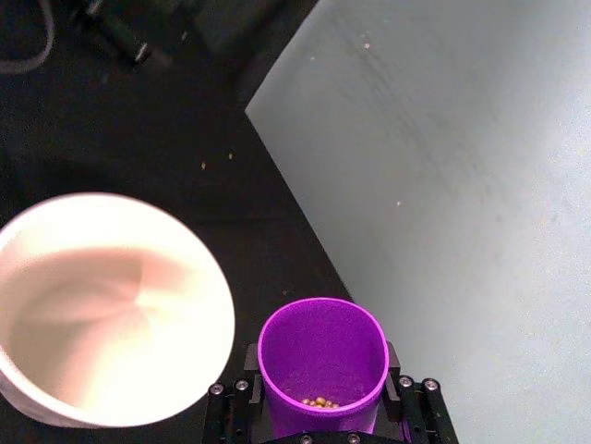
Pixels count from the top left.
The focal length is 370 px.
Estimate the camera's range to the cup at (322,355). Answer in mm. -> Approximately 165 millimetres
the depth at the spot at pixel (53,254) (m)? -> Approximately 0.211 metres
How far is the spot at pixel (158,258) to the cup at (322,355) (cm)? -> Approximately 14.4 centimetres
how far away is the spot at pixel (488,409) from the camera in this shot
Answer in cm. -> Approximately 67.6 centimetres
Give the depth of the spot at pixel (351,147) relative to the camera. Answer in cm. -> Approximately 82.1 centimetres
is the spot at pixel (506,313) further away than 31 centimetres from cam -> Yes
